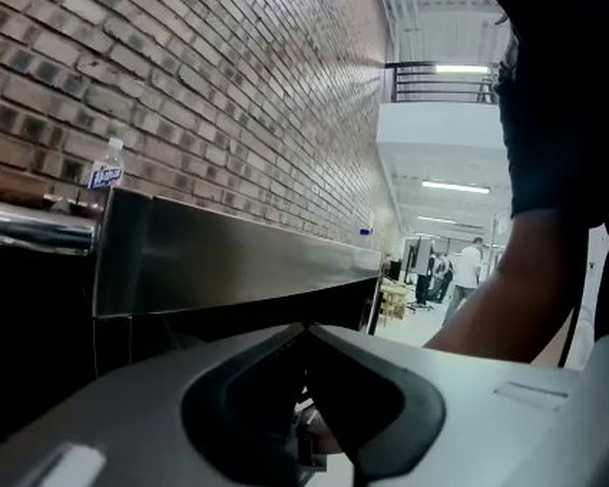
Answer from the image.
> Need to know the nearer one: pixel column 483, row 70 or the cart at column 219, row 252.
the cart at column 219, row 252
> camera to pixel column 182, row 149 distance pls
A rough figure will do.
0.6 m
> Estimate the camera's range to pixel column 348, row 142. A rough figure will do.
1.7 m
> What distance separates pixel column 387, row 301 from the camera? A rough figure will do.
3.7 m
